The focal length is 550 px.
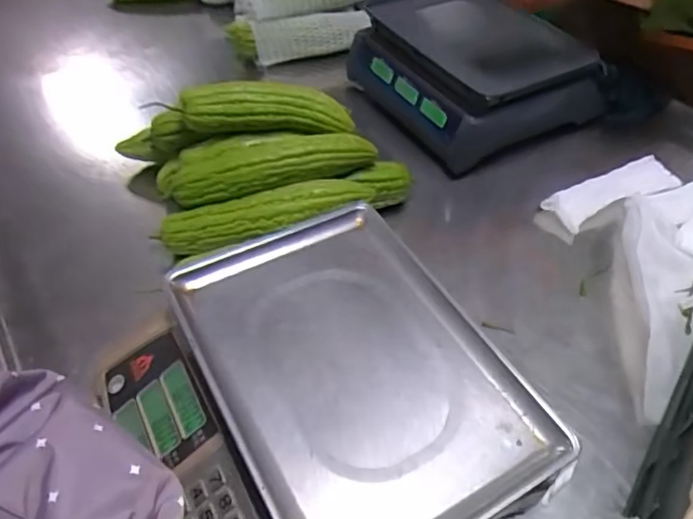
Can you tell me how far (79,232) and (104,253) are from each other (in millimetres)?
57

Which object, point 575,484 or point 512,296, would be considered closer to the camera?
point 575,484

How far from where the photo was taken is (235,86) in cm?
69.7

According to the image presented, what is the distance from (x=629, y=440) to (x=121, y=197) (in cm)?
70.5

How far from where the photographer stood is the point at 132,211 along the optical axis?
0.756 meters

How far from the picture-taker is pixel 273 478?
16.83 inches

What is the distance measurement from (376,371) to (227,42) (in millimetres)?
803

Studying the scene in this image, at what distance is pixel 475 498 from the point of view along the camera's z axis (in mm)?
421

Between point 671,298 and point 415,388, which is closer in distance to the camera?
point 415,388

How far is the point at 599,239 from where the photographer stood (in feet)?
2.495

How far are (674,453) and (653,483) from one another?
0.113ft

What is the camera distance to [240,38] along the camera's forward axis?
1.026m

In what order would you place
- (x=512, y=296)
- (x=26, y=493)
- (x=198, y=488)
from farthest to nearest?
(x=512, y=296)
(x=198, y=488)
(x=26, y=493)

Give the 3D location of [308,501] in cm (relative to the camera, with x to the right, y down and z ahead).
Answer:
(-2.9, 18.4, 41.9)

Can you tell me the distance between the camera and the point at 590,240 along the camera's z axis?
76.4 cm

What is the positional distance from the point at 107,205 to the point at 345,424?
0.498 metres

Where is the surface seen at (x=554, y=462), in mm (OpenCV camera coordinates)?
(166, 162, 441)

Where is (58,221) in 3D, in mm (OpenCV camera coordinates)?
(-390, -51, 747)

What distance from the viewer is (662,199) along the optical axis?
80.1 centimetres

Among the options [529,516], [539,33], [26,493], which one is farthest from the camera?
[539,33]

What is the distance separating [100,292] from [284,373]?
318 mm

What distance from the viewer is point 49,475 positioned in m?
0.288

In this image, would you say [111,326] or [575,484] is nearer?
[575,484]
